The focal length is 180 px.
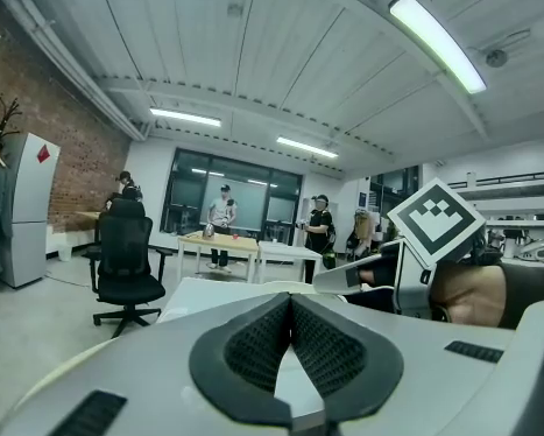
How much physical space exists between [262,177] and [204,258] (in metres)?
2.505

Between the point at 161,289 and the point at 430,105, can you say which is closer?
the point at 161,289

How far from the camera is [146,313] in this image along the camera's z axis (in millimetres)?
1356

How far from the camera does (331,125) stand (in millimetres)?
2659

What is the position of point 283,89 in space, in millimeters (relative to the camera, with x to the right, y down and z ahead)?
(129, -1742, 2037)

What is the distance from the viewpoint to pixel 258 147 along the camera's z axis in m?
4.183

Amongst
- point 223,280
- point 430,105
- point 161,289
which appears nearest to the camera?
point 161,289

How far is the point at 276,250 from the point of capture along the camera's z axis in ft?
7.450

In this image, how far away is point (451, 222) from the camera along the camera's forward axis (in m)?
0.103

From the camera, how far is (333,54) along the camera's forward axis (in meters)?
1.320

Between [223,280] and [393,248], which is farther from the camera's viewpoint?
[223,280]

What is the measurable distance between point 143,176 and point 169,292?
10.003 ft

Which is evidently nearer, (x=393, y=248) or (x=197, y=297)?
(x=393, y=248)

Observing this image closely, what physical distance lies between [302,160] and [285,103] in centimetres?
233.9

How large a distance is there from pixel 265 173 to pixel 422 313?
4766mm

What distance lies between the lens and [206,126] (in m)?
3.405

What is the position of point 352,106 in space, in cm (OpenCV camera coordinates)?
(112.2, -158.7, 207.2)

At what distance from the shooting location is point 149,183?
3730mm

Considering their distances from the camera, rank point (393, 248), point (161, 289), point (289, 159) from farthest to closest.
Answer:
1. point (289, 159)
2. point (161, 289)
3. point (393, 248)

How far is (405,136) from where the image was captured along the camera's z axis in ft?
7.713

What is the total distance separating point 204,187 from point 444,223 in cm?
463.1

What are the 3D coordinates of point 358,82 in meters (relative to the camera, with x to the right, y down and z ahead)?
(1.000, -1.619, 1.606)

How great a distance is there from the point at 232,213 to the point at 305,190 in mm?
2124
